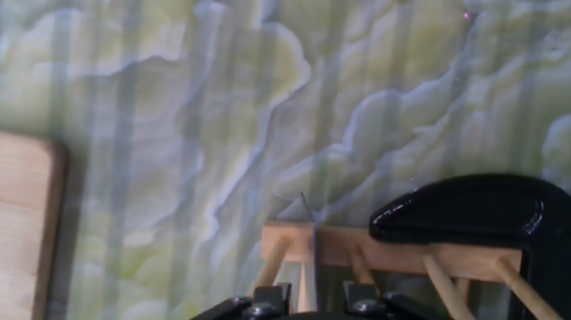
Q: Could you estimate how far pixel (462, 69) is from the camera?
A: It's 32.6 centimetres away.
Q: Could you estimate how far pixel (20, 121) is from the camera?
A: It's 34.3 centimetres away.
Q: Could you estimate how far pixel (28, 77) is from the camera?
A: It's 33.8 centimetres away.
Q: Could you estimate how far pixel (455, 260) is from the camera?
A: It's 32.7 centimetres away.
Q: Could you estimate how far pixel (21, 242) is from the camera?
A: It's 33.7 centimetres away.
